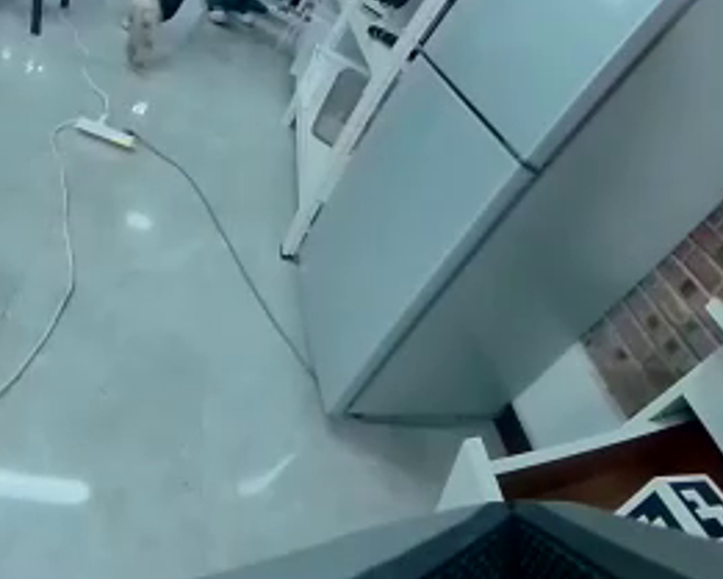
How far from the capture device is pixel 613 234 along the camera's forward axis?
67.9cm

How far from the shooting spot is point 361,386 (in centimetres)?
85.6

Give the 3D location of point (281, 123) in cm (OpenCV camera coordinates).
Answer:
(-38.3, -74.3, 188.7)

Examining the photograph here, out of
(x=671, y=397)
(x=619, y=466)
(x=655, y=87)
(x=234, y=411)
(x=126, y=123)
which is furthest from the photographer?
(x=126, y=123)

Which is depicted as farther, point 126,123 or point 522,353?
point 126,123

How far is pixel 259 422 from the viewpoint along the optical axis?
849mm

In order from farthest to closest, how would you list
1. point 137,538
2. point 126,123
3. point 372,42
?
point 126,123 > point 372,42 > point 137,538

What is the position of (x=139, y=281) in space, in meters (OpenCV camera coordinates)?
(-0.505, -0.020, 0.960)

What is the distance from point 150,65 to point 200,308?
1.307 m

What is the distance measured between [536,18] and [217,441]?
0.921 metres

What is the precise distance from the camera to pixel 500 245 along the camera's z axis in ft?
2.102

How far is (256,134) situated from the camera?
1.704m

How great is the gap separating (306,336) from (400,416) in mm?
309

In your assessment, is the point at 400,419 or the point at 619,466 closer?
the point at 619,466

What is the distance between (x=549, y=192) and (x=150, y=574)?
84.2 cm

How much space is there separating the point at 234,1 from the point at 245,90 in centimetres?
109.3

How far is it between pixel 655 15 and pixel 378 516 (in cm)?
97.1

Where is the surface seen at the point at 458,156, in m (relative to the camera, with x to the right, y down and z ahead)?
(0.150, -0.219, 0.651)

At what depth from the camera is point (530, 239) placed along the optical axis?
0.647 metres

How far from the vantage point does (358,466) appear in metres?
0.866

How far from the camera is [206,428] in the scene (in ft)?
2.595

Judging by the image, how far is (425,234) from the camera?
2.268 ft

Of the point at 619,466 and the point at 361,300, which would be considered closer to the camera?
the point at 619,466
